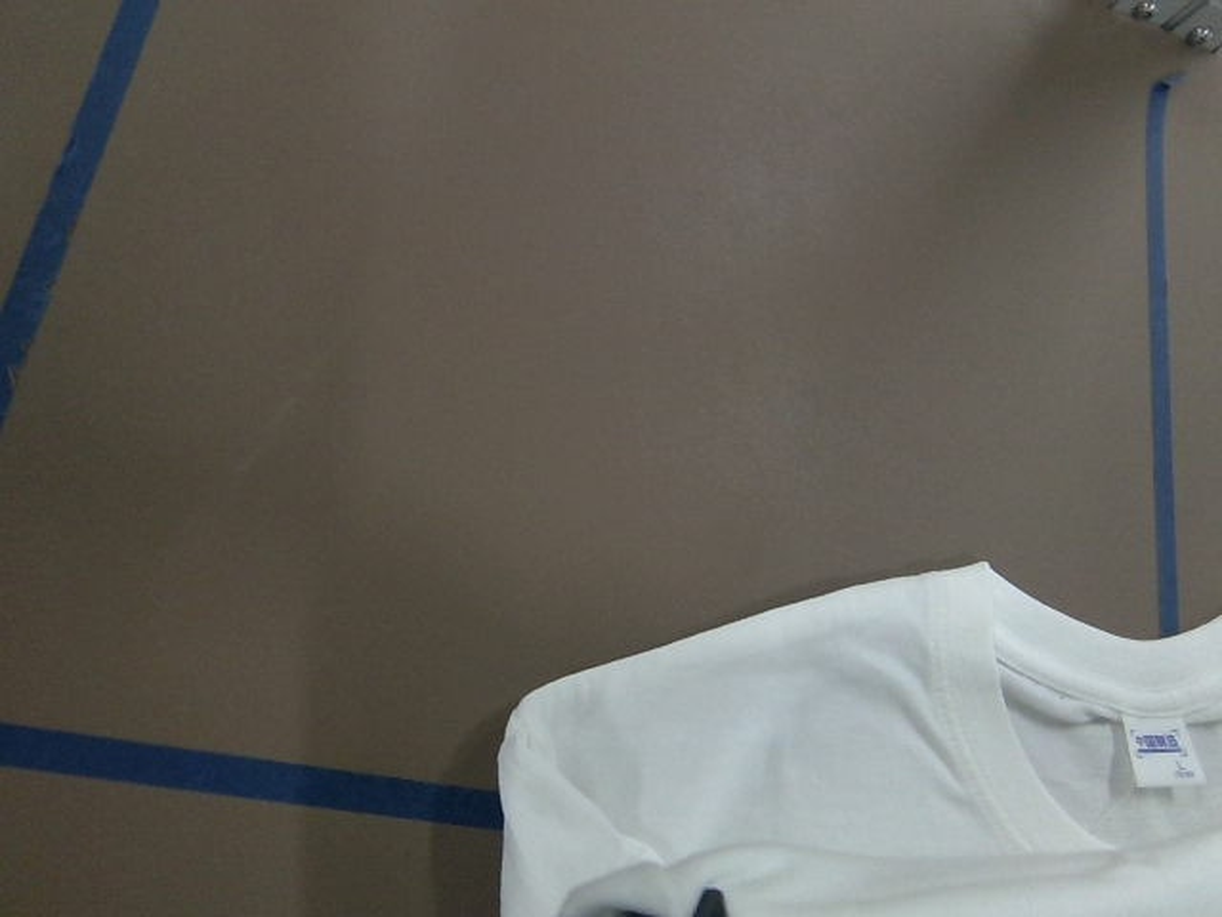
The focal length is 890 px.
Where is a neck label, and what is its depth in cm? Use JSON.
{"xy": [1165, 759], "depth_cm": 31.4}
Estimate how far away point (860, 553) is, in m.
0.302
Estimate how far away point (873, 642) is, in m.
0.286
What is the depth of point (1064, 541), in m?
0.329
